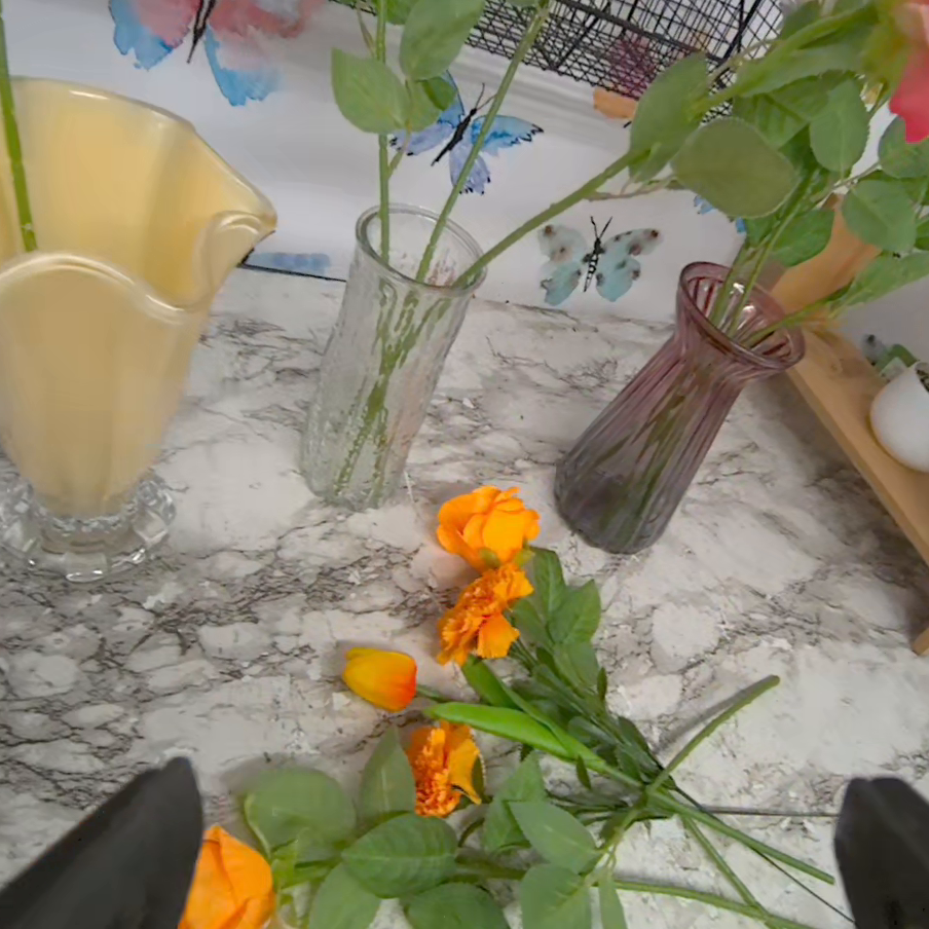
**Scanning the photo from top to bottom, which of the orange rose @ (489,524) or the yellow vase would you reach first?
Options: the orange rose | the yellow vase**
the yellow vase

**Treating the picture as a map oriented with north at the top, which is further south: the yellow vase or the orange rose @ (489,524)?
Options: the orange rose | the yellow vase**
the orange rose

**Pick the item nearer the photo's right edge: the orange rose @ (489,524) or the yellow vase?
Options: the orange rose | the yellow vase**
the orange rose

**Turning the camera which way, right or left, would succeed in moving the yellow vase toward the centre of the frame?
Options: left | right**
left

**Which would a lidar pulse from the camera bounce back from sooner: the yellow vase or the orange rose @ (489,524)?
Options: the orange rose | the yellow vase**
the yellow vase

